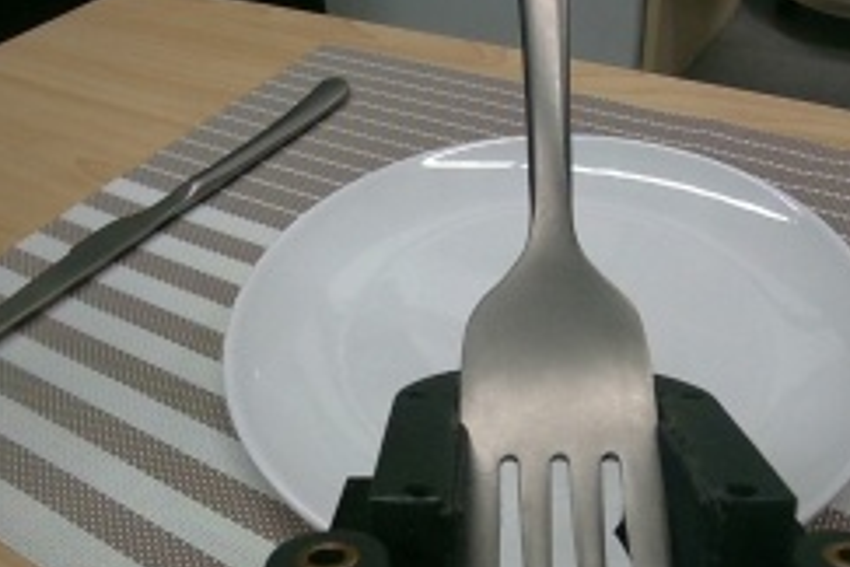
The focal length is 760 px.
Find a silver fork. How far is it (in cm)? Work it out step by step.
Position in the image: (554, 355)
Opposite edges: (464, 394), (653, 383)
Size in the image = √((653 - 464)² + (394 - 383)²) = 189 px
Physical size ≈ 2.4 cm
Distance = focal length × physical size / size in the image = 760 × 2.4 / 189 = 9.7 cm
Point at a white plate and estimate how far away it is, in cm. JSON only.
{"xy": [746, 281], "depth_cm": 25.4}
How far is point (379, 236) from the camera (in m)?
0.283
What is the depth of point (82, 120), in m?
0.381
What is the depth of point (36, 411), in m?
0.245
